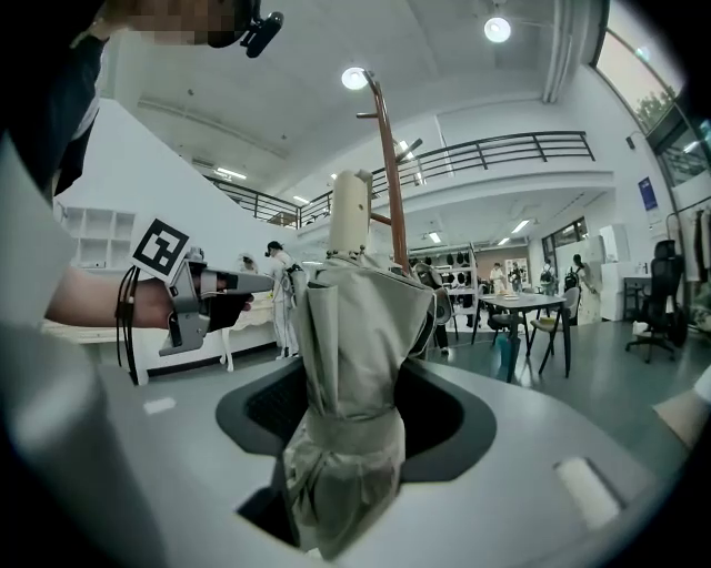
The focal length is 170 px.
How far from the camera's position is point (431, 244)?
4610mm

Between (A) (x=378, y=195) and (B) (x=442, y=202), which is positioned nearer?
(B) (x=442, y=202)

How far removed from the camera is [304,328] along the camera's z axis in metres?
0.076

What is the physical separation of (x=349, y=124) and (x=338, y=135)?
18.39 inches

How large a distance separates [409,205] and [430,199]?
1.368ft

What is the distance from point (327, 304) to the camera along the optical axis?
7.4 cm

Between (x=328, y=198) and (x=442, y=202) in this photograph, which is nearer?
(x=442, y=202)

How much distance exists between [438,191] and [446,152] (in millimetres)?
1110

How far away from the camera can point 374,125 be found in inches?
135.93

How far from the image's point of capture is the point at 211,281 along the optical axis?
0.556 feet

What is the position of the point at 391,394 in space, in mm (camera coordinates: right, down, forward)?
(19, 65, 82)

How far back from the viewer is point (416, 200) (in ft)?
9.602

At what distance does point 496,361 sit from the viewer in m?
1.419

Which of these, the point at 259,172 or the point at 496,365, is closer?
the point at 496,365

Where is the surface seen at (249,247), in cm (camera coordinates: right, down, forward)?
(-166.9, -47.3, 234.3)

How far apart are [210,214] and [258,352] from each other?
6.903ft

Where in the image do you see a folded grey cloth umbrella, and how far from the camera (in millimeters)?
[357,300], 79 millimeters

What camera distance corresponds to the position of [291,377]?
0.070m
